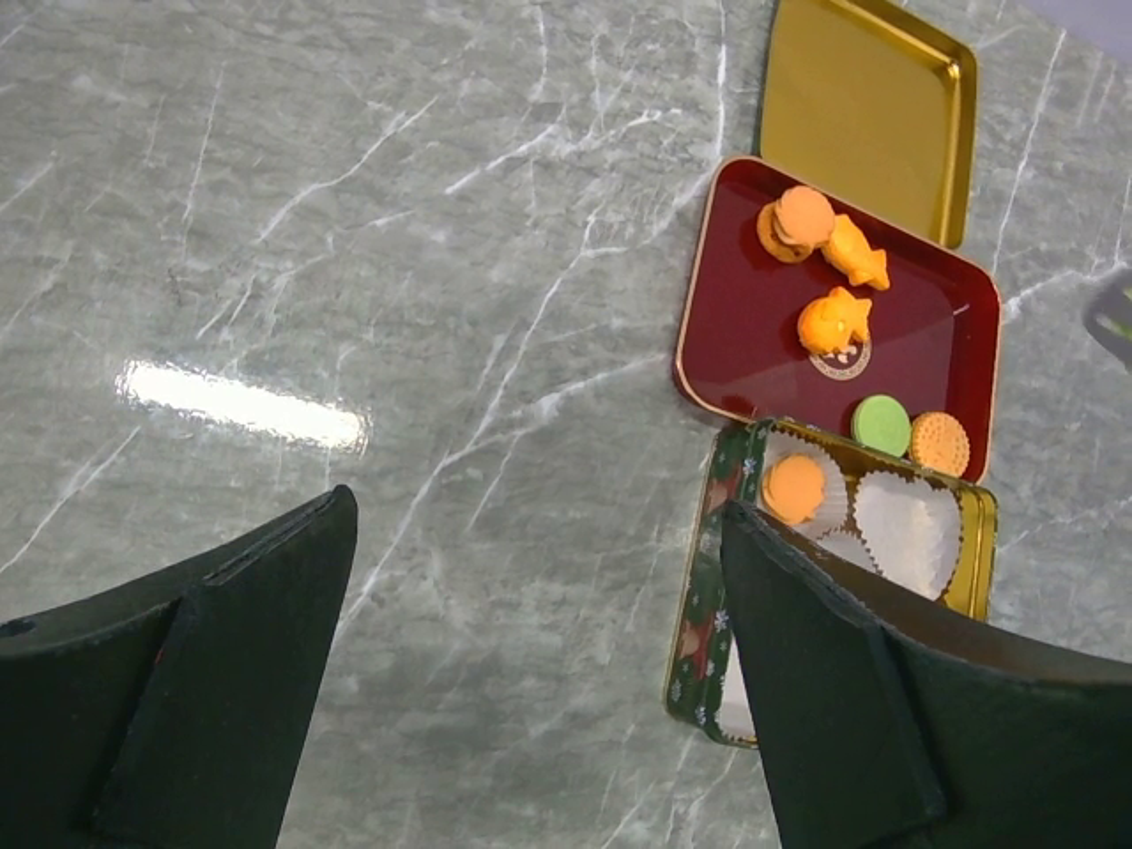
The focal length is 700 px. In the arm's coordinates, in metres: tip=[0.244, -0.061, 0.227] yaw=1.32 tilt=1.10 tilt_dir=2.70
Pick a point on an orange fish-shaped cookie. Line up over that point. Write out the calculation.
Orange fish-shaped cookie: pixel (835, 319)
Going straight down, the gripper lands at: (400, 536)
Error right in the image ~ 0.255 m
Error up in the image ~ 0.140 m
Image right, in the arm's axes = (cos(yaw), sin(yaw)) = (cos(1.32), sin(1.32)) = (0.248, 0.969)
Image up, in the arm's axes = (-sin(yaw), cos(yaw)) = (-0.969, 0.248)
Move = error right * image right + error up * image up = 0.255 * (0.248, 0.969) + 0.140 * (-0.969, 0.248) = (-0.072, 0.282) m
New position = tip + move = (0.244, -0.061) + (-0.072, 0.282) = (0.172, 0.221) m
Distance to move = sqrt((-0.072)**2 + 0.282**2) = 0.291 m
Lined up before the move (within 0.02 m)? 0.291 >= 0.02, so no
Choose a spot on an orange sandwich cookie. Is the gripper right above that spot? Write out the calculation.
Orange sandwich cookie: pixel (941, 446)
Going straight down, the gripper lands at: (400, 536)
Error right in the image ~ 0.344 m
Error up in the image ~ 0.067 m
Image right, in the arm's axes = (cos(yaw), sin(yaw)) = (cos(1.32), sin(1.32)) = (0.248, 0.969)
Image up, in the arm's axes = (-sin(yaw), cos(yaw)) = (-0.969, 0.248)
Move = error right * image right + error up * image up = 0.344 * (0.248, 0.969) + 0.067 * (-0.969, 0.248) = (0.020, 0.350) m
New position = tip + move = (0.244, -0.061) + (0.020, 0.350) = (0.264, 0.289) m
Distance to move = sqrt(0.020**2 + 0.350**2) = 0.351 m
Lined up (within 0.02 m)? 0.351 >= 0.02, so no
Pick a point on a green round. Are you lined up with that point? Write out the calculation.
Green round: pixel (881, 425)
Going straight down, the gripper lands at: (400, 536)
Error right in the image ~ 0.297 m
Error up in the image ~ 0.077 m
Image right, in the arm's axes = (cos(yaw), sin(yaw)) = (cos(1.32), sin(1.32)) = (0.248, 0.969)
Image up, in the arm's axes = (-sin(yaw), cos(yaw)) = (-0.969, 0.248)
Move = error right * image right + error up * image up = 0.297 * (0.248, 0.969) + 0.077 * (-0.969, 0.248) = (-0.001, 0.307) m
New position = tip + move = (0.244, -0.061) + (-0.001, 0.307) = (0.243, 0.246) m
Distance to move = sqrt((-0.001)**2 + 0.307**2) = 0.307 m
Lined up (within 0.02 m)? 0.307 >= 0.02, so no
